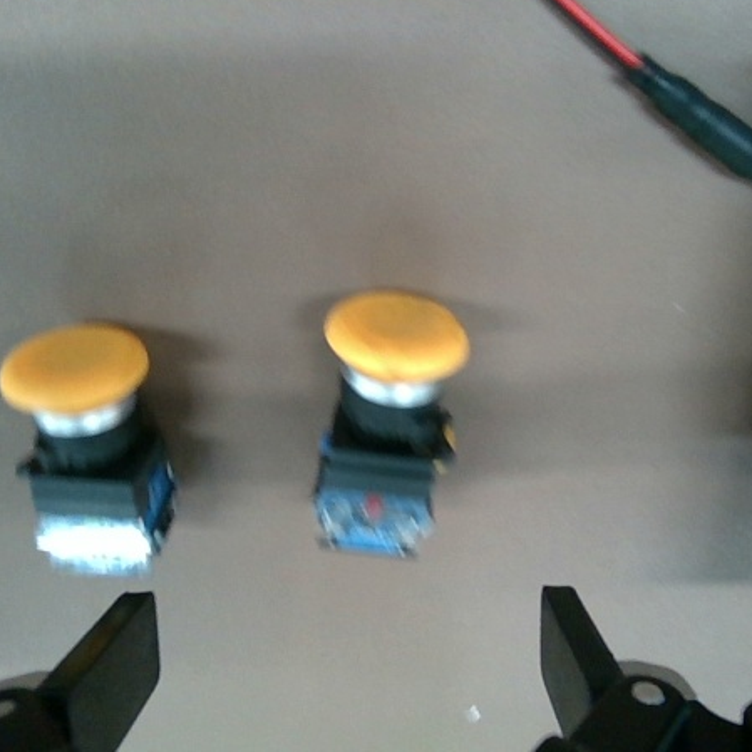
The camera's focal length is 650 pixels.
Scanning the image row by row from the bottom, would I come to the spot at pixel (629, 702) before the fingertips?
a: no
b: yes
b
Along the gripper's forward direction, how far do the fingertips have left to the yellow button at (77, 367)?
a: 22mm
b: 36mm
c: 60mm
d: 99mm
a
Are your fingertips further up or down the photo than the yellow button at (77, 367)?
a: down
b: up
a
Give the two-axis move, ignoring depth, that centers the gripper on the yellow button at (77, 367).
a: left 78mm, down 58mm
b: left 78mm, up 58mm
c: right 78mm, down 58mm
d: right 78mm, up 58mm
b
